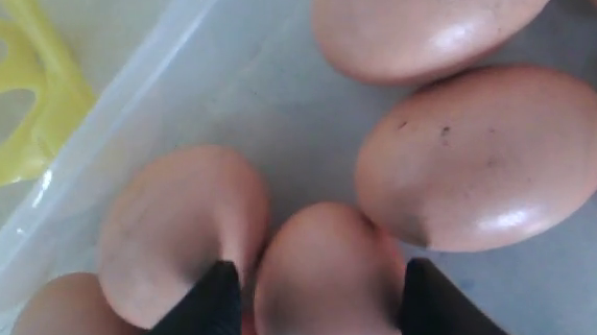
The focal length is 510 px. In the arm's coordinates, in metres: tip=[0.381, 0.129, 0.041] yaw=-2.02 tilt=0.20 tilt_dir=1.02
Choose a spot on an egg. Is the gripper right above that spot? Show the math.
Egg: at (486, 158)
Where the gripper would land: (321, 296)
Offset right in the picture ≈ 0.033 m
Offset up in the picture ≈ 0.037 m
Picture right, in the arm's axes = (cos(yaw), sin(yaw)) = (cos(-2.02), sin(-2.02)) = (-0.434, -0.901)
Picture up, in the arm's axes = (-sin(yaw), cos(yaw)) = (0.901, -0.434)
Move = offset right * picture right + offset up * picture up = 0.033 * (-0.434, -0.901) + 0.037 * (0.901, -0.434) = (0.019, -0.046) m
New position = tip + move = (0.381, 0.129) + (0.019, -0.046) = (0.400, 0.083) m
Length of the move = sqrt(0.019^2 + (-0.046)^2) = 0.050 m
Lined up (within 0.02 m)? 0.050 >= 0.02, so no
